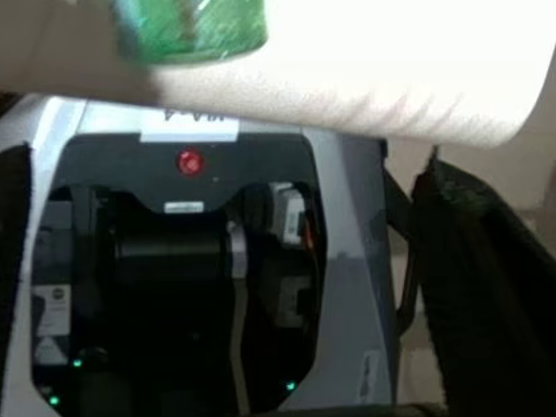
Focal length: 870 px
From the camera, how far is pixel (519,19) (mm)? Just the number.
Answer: 393
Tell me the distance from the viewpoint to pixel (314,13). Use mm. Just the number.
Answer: 371
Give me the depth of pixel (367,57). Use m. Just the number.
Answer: 0.383
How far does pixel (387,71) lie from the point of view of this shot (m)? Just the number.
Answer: 0.387
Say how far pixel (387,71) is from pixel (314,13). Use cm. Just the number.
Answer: 4.2
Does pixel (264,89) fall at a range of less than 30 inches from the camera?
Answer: Yep
